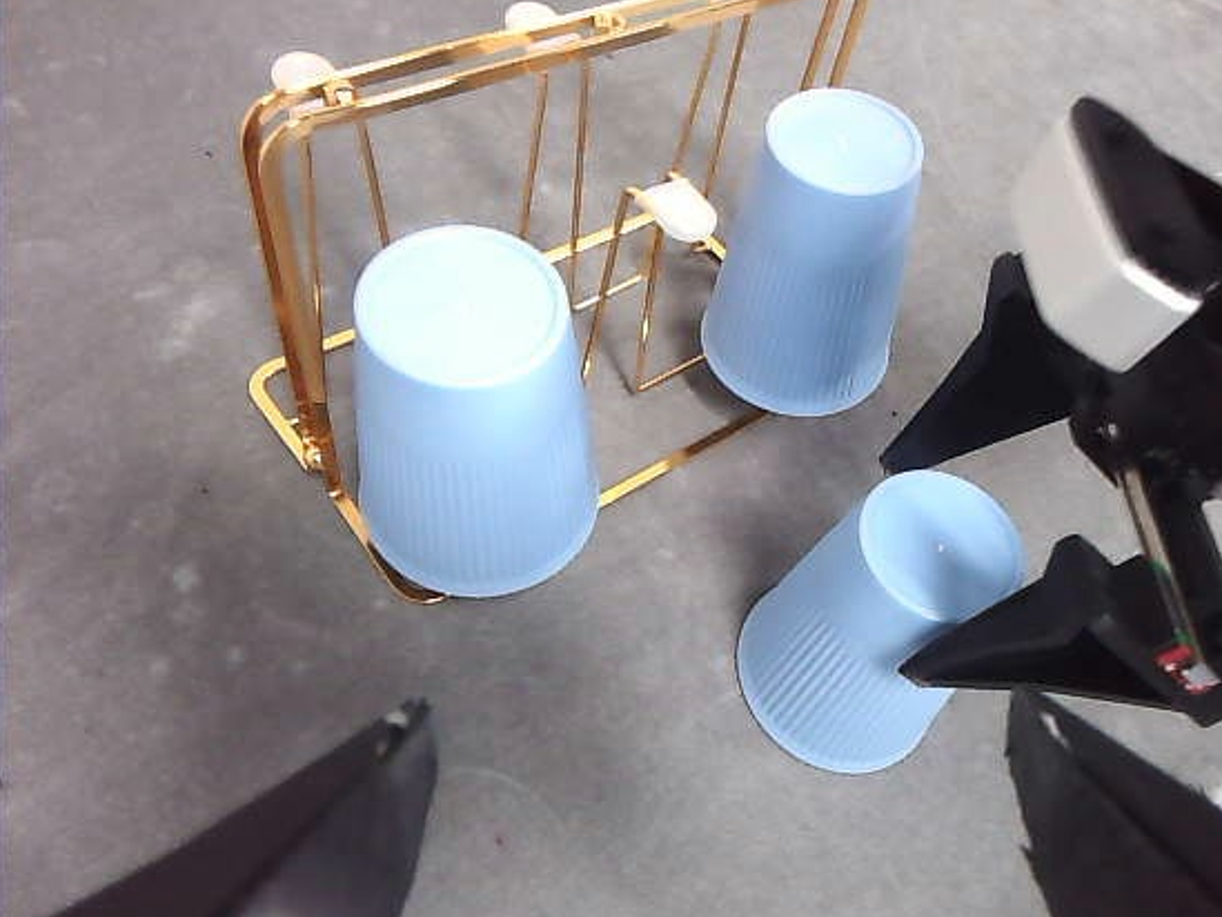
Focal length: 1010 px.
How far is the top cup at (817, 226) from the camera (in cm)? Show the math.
Physical size ≈ 12.6 cm
Opposite edges: (781, 413), (845, 90)
Size in pixels = √((845 − 781)² + (413 − 90)²) = 329 px
Depth = focal length × physical size ÷ size in pixels = 1010 × 12.6 ÷ 329 = 38.7 cm
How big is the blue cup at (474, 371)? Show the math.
Physical size ≈ 12.0 cm
Opposite edges: (470, 227), (481, 594)
Size in pixels = √((481 − 470)² + (594 − 227)²) = 367 px
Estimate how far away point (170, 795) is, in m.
0.331
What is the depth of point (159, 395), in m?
0.405
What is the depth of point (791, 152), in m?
0.353
